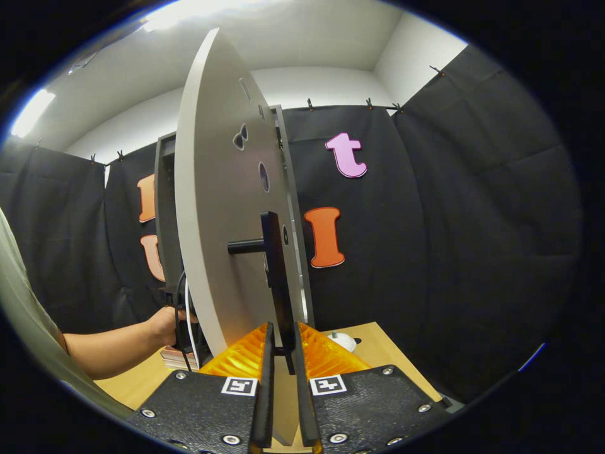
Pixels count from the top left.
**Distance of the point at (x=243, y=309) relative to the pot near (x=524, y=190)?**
Pot not visible

